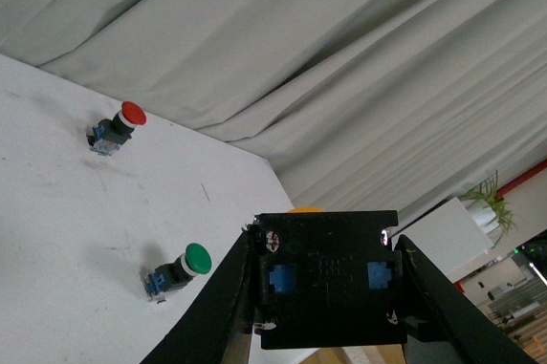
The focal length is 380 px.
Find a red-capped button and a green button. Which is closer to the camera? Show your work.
Red-capped button: pixel (133, 113), depth ≈ 50.0 cm
Green button: pixel (196, 256), depth ≈ 43.1 cm
Compare the depths: 43.1 < 50.0
Closer: green button
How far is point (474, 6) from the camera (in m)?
0.793
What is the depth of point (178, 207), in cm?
58.3
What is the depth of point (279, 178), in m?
1.100
